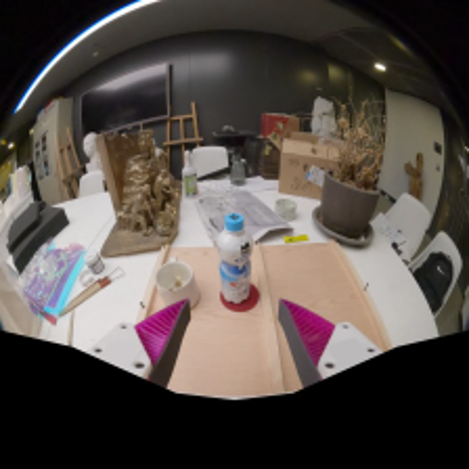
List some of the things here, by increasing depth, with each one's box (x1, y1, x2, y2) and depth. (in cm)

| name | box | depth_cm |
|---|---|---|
| plastic bottle | [218, 214, 253, 304] | 29.5 |
| wooden board | [168, 243, 389, 398] | 29.6 |
| red round coaster | [220, 285, 260, 312] | 40.8 |
| white mug | [155, 258, 201, 308] | 42.3 |
| small glass jar | [84, 251, 105, 274] | 42.6 |
| brown relief sculpture | [96, 130, 182, 258] | 50.3 |
| gray plant pot | [320, 174, 379, 239] | 51.3 |
| newspaper | [195, 191, 291, 241] | 66.3 |
| cardboard box | [278, 138, 339, 199] | 76.4 |
| plastic bottle | [182, 151, 197, 197] | 77.6 |
| white chair | [80, 170, 105, 199] | 142.6 |
| white chair | [193, 147, 228, 180] | 165.5 |
| wooden easel | [163, 103, 203, 157] | 203.9 |

